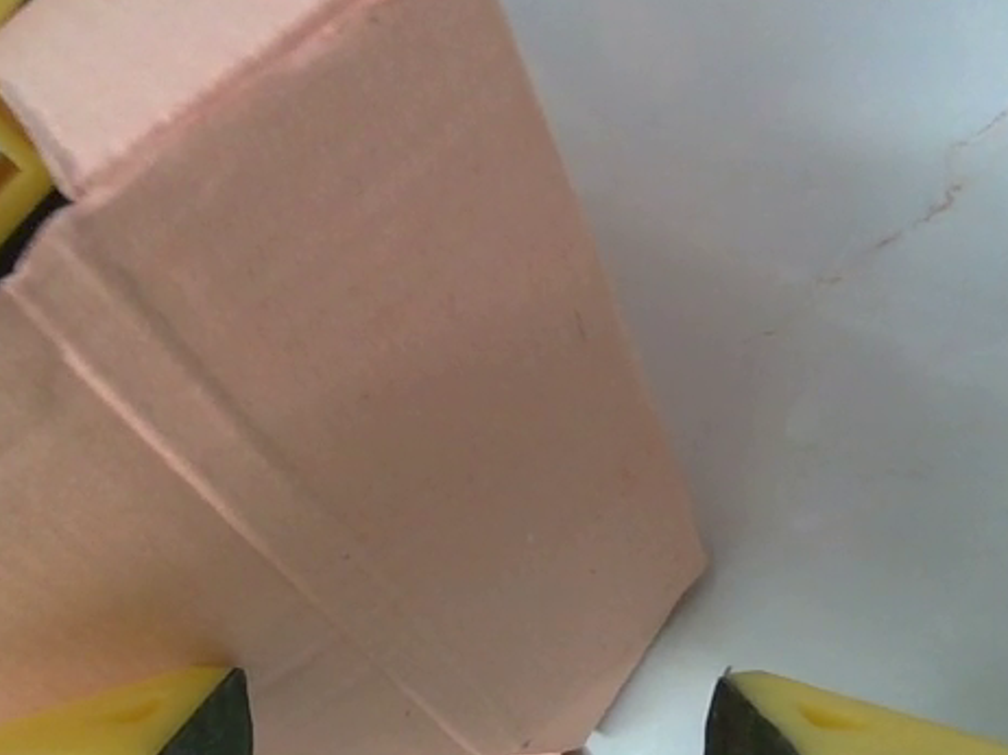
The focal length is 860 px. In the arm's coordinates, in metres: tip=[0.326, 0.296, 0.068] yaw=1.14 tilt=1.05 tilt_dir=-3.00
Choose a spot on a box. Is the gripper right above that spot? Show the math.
Box: pixel (339, 317)
Going straight down, the gripper lands at: (720, 713)
Offset right in the picture ≈ 0.011 m (measured in the arm's xy plane; from this camera angle, the point appears left of the landing spot)
Offset up in the picture ≈ 0.033 m
Picture right, in the arm's axes = (cos(yaw), sin(yaw)) = (cos(1.14), sin(1.14)) = (0.418, 0.909)
Picture up, in the arm's axes = (-sin(yaw), cos(yaw)) = (-0.909, 0.418)
Move = offset right × picture right + offset up × picture up = 0.011 × (0.418, 0.909) + 0.033 × (-0.909, 0.418) = (-0.025, 0.024) m
Target = tip + move = (0.326, 0.296) + (-0.025, 0.024) = (0.301, 0.320) m
Distance to move = √((-0.025)² + 0.024²) = 0.035 m
Lined up (within 0.02 m)? 0.035 ≥ 0.02, so no
